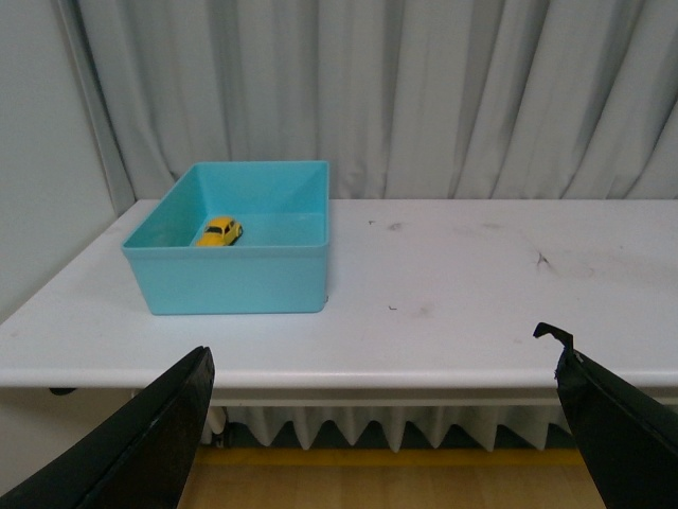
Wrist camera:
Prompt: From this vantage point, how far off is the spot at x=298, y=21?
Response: 622 mm

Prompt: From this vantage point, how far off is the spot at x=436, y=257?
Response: 663 mm

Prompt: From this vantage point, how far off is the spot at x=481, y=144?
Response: 717 mm

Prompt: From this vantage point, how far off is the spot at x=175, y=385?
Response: 84 mm

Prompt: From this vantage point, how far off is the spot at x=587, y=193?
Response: 760 mm

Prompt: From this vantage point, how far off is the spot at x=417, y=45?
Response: 633 mm

